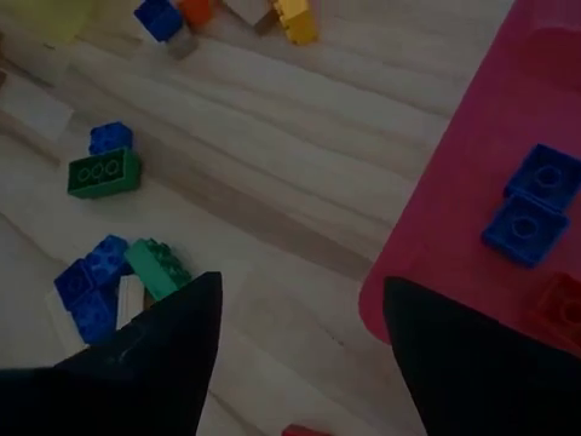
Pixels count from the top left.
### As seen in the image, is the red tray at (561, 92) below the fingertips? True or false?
False.

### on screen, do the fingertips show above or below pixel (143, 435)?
Above.

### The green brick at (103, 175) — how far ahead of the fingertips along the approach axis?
25 cm.

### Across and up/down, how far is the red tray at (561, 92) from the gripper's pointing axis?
Right 18 cm; up 4 cm.

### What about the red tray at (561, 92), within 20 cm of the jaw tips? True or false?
False.

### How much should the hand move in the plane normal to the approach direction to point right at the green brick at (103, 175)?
Left 16 cm; down 3 cm.

